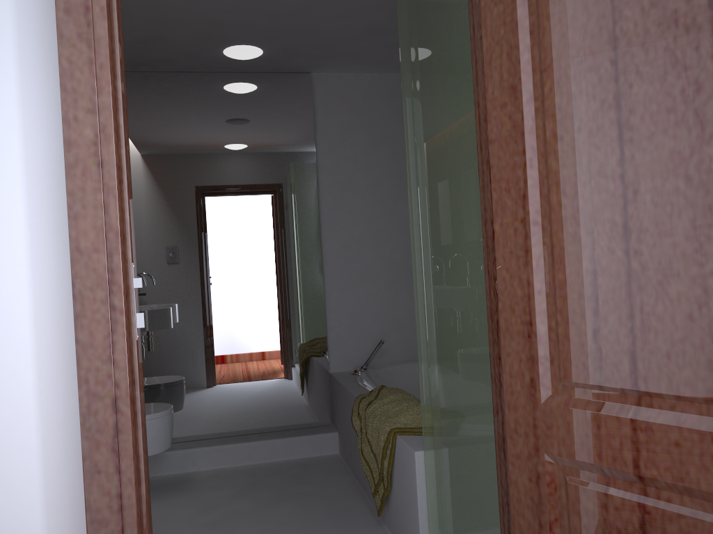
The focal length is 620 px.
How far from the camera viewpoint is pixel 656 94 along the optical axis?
0.93 metres

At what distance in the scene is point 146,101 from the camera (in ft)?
11.9

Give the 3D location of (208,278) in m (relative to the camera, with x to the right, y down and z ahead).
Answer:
(-0.88, 0.07, 3.68)

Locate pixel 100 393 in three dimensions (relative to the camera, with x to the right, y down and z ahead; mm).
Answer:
(-428, 211, 1033)

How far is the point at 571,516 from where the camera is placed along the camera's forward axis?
1079 mm

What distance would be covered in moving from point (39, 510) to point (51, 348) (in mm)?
279

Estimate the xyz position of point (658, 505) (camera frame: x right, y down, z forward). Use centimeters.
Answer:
(47, 37, 95)

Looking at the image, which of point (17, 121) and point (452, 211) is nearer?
point (17, 121)

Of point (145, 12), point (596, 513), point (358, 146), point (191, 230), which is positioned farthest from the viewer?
point (358, 146)

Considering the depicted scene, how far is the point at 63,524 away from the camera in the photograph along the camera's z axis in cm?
107

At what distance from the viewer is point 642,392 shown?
97cm

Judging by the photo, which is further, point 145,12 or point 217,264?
point 217,264

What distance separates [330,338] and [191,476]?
112 cm

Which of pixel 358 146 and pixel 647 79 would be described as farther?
pixel 358 146

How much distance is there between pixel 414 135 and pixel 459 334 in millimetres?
719

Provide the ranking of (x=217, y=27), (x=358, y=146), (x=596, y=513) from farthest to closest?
(x=358, y=146) → (x=217, y=27) → (x=596, y=513)

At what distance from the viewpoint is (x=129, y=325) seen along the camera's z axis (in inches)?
42.4

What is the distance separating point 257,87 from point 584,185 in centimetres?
305

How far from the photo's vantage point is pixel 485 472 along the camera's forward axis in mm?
1671

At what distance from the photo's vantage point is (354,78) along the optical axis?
3.90m

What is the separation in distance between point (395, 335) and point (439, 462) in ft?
6.21

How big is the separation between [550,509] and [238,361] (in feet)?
9.21

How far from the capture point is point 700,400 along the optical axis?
2.94 ft
